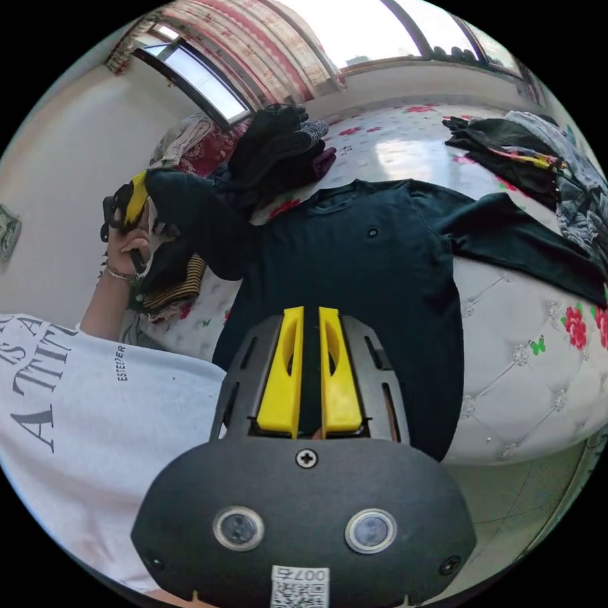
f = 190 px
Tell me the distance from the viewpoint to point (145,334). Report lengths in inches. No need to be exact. 44
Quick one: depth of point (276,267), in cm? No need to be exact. 58
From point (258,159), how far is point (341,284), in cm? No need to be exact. 69
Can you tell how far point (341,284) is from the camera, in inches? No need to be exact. 17
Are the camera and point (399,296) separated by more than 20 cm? Yes.
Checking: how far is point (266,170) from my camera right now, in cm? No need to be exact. 70
